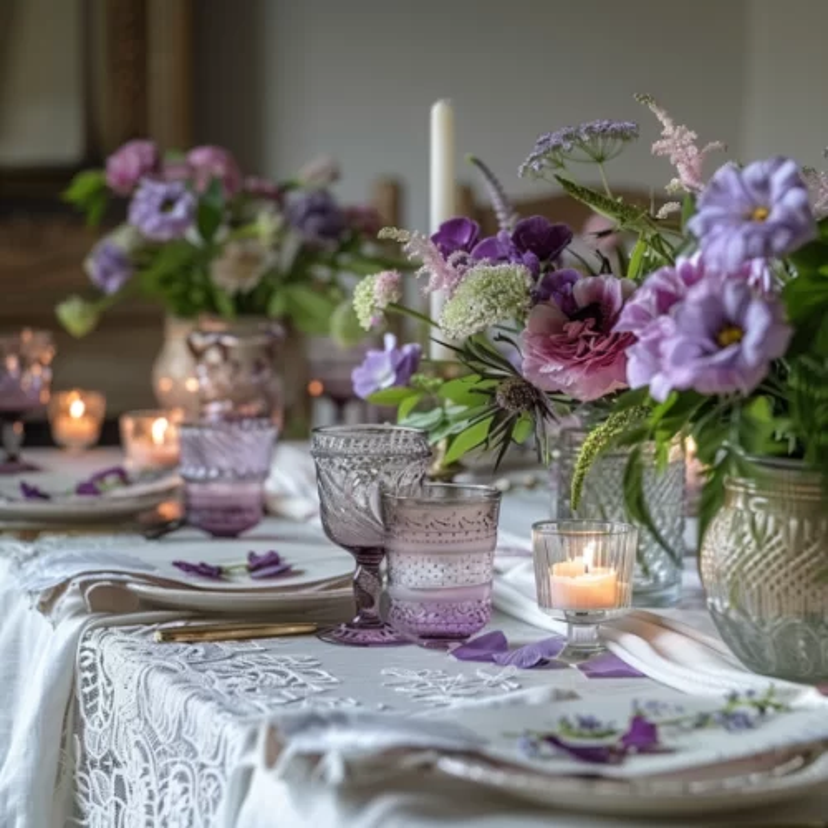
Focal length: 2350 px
Operator: open gripper how much for the lit tealight candle at column 583, row 583?
Robot: 4cm
Operator: Of the clear glass vase at column 613, row 509 and the lit tealight candle at column 583, row 583, which lies nearer to the camera?
Robot: the lit tealight candle
Operator: how long the lavender drinking glass at column 361, row 509 in real life
Robot: 14cm
Operator: I'm about to grab the glass votive holder at column 441, row 560. How wide is it?
Robot: 7cm
Operator: How much is the width of the clear glass vase at column 613, row 509?
Robot: 10cm
Operator: What is the length of the clear glass vase at column 613, row 509 at its widest or tallest, whichever is longer?
Robot: 14cm
Operator: In the real world, how wide is the lavender drinking glass at column 361, row 509?
Robot: 7cm
Operator: What is the true 3D distance from the lit tealight candle at column 583, row 583 to the cutlery at column 231, row 631?
Robot: 24cm
